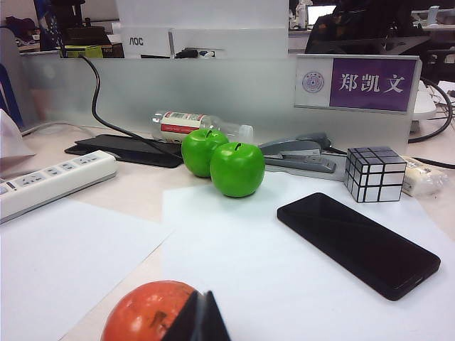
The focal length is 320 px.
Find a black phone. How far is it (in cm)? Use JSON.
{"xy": [357, 244], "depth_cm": 34.8}
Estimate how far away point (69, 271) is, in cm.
35.1
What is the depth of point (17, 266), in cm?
36.1
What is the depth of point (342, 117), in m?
0.562
